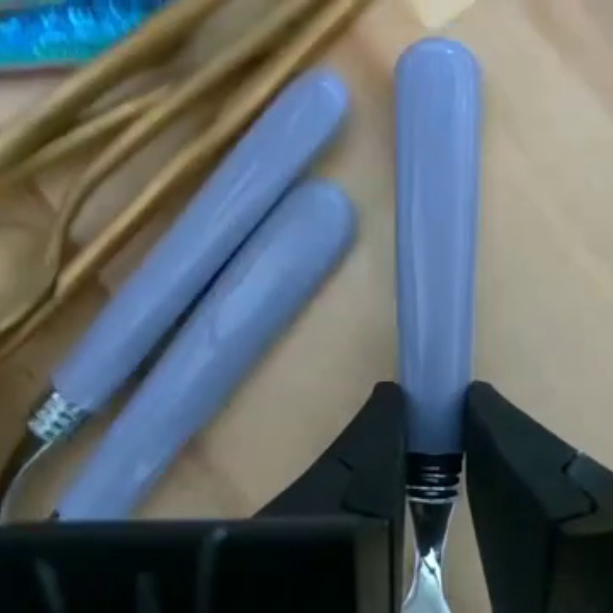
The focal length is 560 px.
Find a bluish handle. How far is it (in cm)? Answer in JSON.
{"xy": [436, 65], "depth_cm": 10.3}
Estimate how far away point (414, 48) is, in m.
0.10
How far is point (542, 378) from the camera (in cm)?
11.5
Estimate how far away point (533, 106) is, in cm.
12.0
